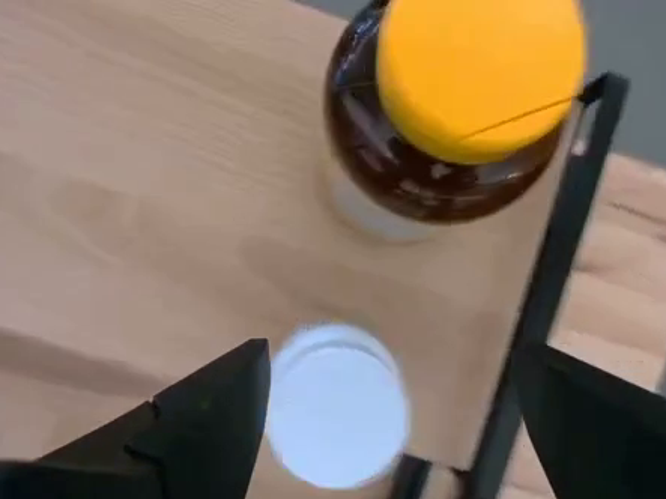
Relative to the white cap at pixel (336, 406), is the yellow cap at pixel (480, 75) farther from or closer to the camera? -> Closer.
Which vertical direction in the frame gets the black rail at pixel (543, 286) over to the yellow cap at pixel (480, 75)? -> Up.
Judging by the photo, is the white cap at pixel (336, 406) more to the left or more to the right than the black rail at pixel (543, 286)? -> Left.
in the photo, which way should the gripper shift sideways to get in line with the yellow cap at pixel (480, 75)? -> Right.
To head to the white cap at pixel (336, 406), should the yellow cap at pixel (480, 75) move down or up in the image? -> Down.
